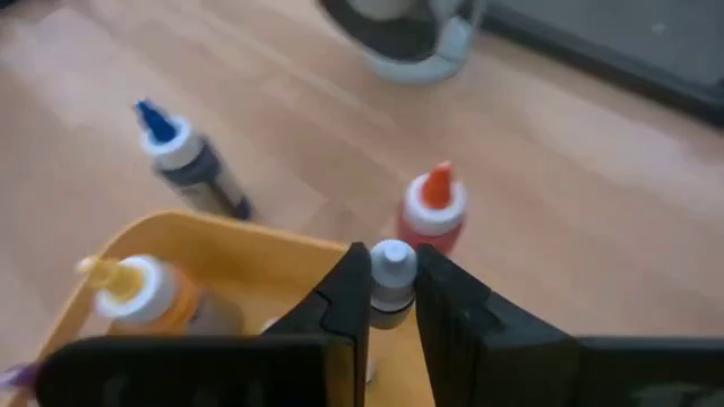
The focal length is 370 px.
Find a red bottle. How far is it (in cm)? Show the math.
Pixel: (433, 205)
Edges: (404, 199), (464, 211)
Span in pixels = √((464 − 404)² + (211 − 199)²) = 61 px
Actual span ≈ 2.8 cm
Distance from the camera = focal length × actual span / span in pixels = 370 × 2.8 / 61 = 17.0 cm
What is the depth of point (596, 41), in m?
0.330
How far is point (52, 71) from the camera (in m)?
0.380
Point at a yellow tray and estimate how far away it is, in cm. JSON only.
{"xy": [257, 263], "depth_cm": 23.0}
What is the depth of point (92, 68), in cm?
37.9
